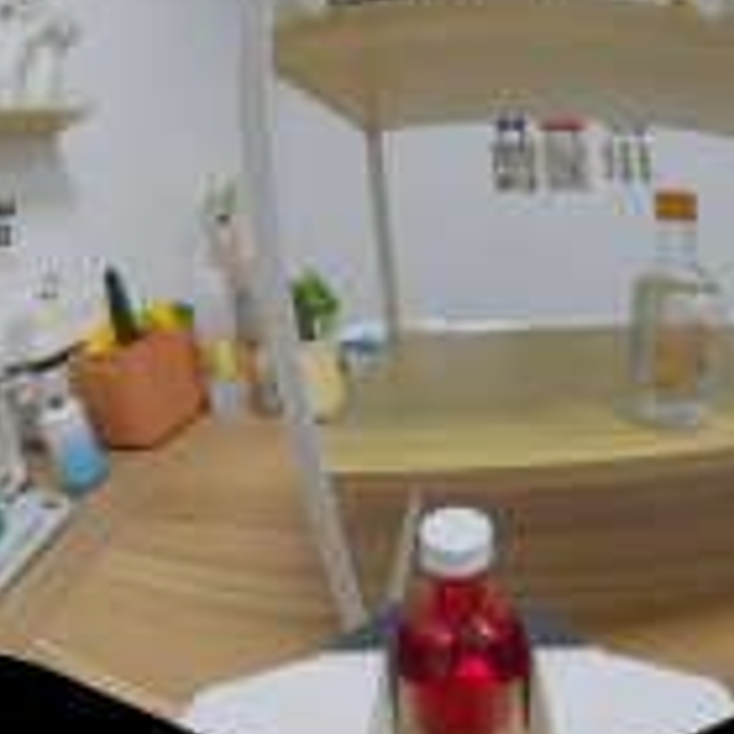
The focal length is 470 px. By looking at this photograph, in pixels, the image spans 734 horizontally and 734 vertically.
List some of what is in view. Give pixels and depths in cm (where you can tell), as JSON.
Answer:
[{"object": "wooden worktop", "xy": [175, 558], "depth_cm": 36.8}, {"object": "little wall shelf", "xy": [18, 123]}, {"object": "white wall", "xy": [149, 34]}]

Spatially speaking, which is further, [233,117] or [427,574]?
[233,117]

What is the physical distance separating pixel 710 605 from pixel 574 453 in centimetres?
20.2

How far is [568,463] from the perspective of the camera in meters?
0.151

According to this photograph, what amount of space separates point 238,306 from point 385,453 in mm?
497

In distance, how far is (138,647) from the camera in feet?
0.861

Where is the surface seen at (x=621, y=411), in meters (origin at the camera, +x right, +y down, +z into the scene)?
(0.112, 0.019, 0.181)

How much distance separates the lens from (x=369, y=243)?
1948mm

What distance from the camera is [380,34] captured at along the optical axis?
129mm

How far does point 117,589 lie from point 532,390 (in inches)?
14.85

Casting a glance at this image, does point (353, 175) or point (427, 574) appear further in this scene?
point (353, 175)

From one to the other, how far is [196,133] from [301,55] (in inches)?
55.16

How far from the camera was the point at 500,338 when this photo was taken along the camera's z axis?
31.4cm

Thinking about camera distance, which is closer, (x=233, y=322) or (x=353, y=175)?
(x=233, y=322)

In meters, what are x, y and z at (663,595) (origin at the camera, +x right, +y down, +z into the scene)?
(0.196, 0.157, 0.235)

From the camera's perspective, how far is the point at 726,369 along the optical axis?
0.203 m

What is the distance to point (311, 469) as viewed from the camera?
17.2cm

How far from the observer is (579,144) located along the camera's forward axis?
161.6 cm
